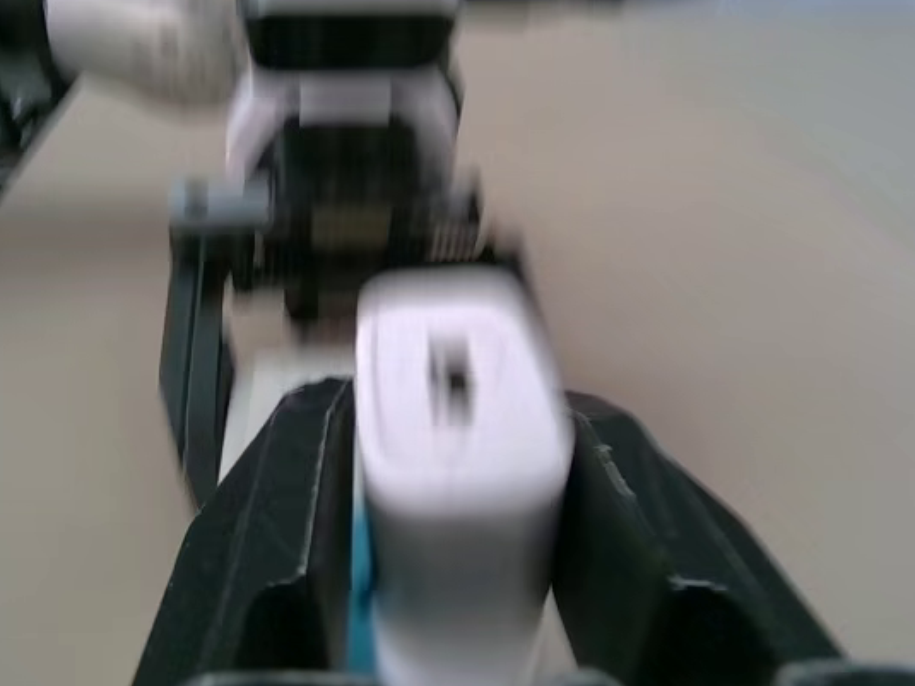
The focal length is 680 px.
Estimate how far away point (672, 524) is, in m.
0.06
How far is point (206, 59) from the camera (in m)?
0.23
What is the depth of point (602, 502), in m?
0.07
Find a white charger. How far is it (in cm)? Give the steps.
Location: (464, 430)
Edge pixels: (366, 504), (561, 496)
Span in pixels = sqrt((561 - 366)^2 + (504 - 496)^2) = 195 px
Actual span: about 2.1 cm
Depth = focal length * actual span / span in pixels = 680 * 2.1 / 195 = 7.3 cm
